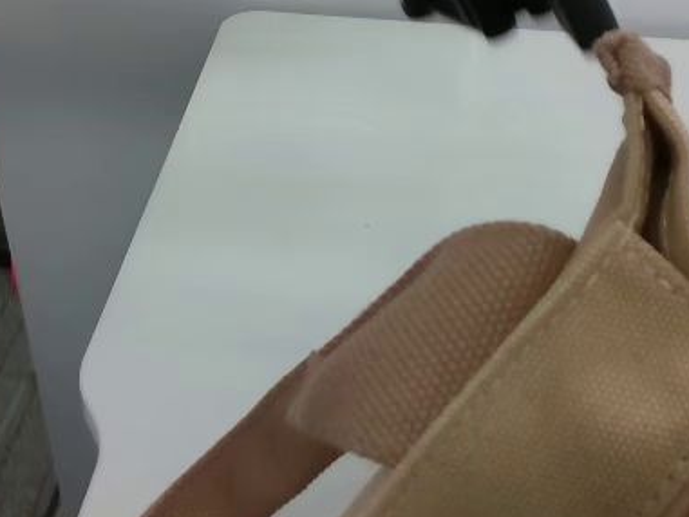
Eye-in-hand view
which nearer point [398, 103] vs point [60, 431] = Point [398, 103].
depth of point [165, 149] = 36 inches.
distance between point [223, 277] and point [559, 42] = 14 inches.
point [559, 42] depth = 31 inches.
closer one (point [55, 272], point [223, 277]) = Point [223, 277].
depth reading for point [225, 53] = 30 inches.
distance from point [165, 149] to point [55, 272] = 7 inches.
